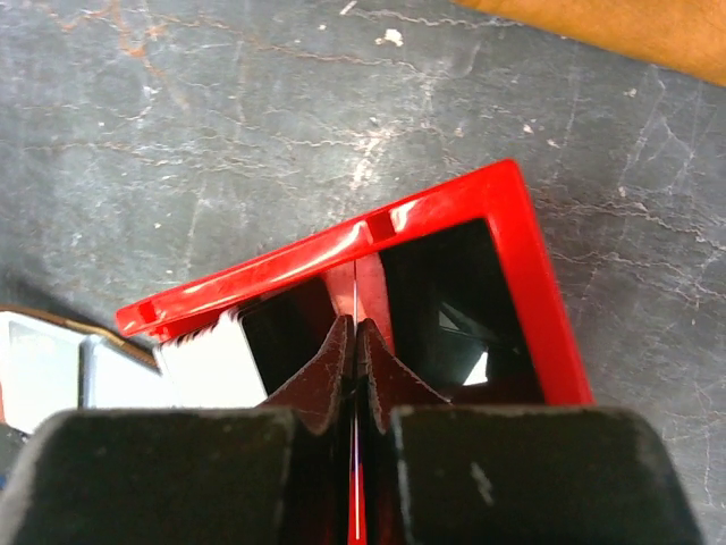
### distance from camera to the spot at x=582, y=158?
0.16 m

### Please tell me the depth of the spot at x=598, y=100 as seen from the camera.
0.16 m

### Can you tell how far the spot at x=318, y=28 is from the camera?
0.19 m

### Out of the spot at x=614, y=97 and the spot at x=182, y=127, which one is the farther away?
The spot at x=182, y=127

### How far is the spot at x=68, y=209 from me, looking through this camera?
0.26 m

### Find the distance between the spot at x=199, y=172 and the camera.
0.22 m

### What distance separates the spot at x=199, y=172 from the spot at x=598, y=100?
0.18 m

